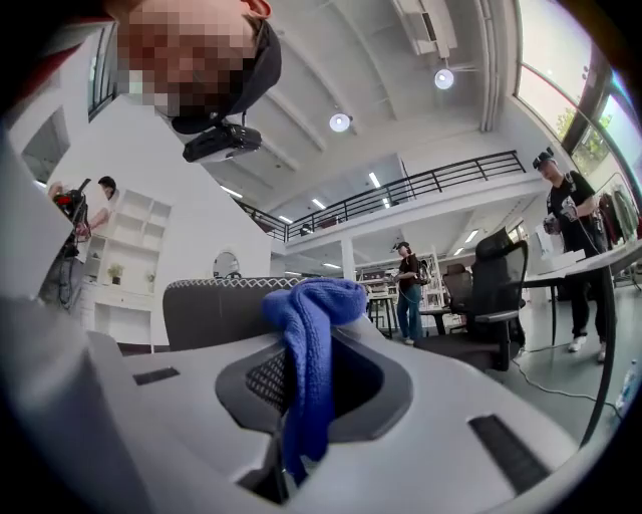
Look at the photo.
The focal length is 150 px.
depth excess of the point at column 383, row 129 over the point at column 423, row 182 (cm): 69
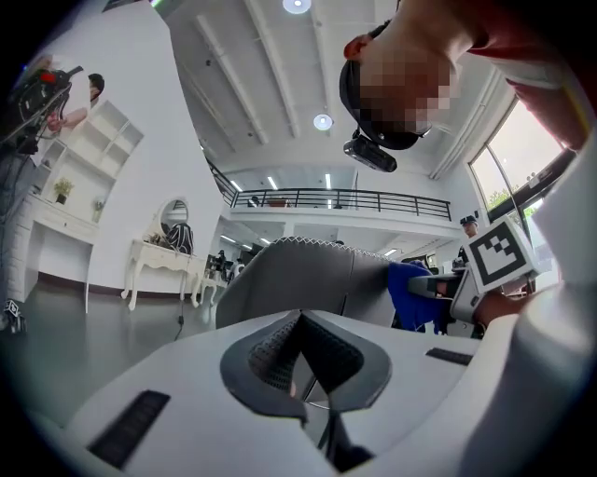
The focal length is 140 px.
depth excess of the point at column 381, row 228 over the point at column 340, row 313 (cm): 346
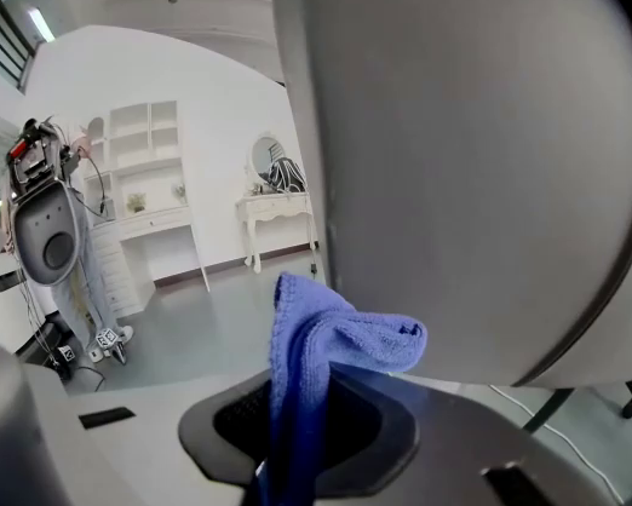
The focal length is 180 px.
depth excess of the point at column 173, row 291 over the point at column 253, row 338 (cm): 63
